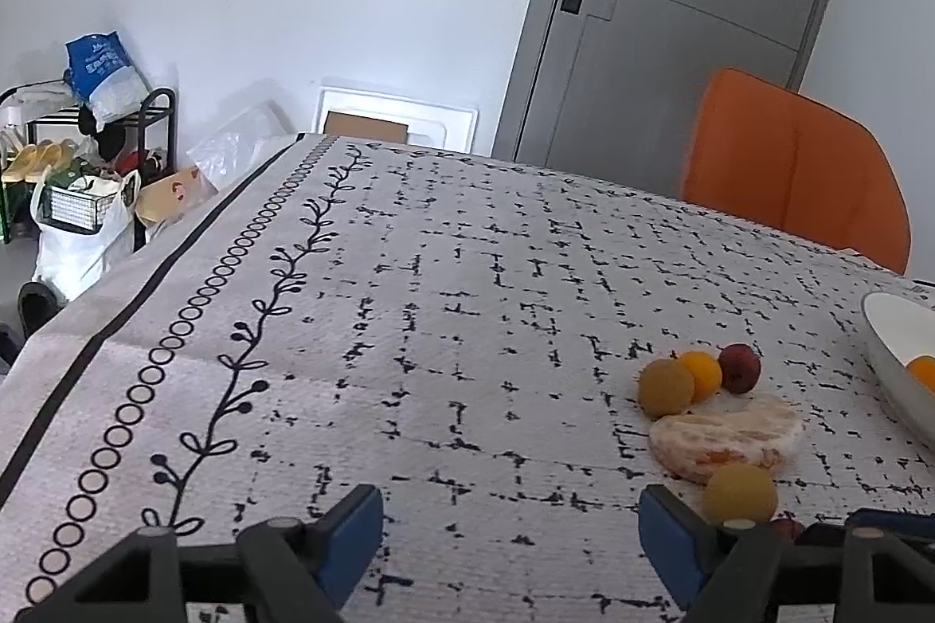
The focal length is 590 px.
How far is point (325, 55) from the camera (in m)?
1.477
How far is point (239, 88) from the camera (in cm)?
149.5
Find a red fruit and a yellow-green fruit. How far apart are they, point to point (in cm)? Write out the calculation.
Red fruit: at (742, 367), depth ≈ 27.7 cm
Yellow-green fruit: at (667, 385), depth ≈ 24.6 cm
Gap across the image ≈ 4.8 cm
Depth gap = 27.7 − 24.6 = 3.1 cm
Total distance = √(gap across the image² + depth gap²) = √(4.8² + 3.1²) = 5.7 cm
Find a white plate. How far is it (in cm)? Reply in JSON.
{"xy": [901, 331], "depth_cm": 37.5}
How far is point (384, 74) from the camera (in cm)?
152.8
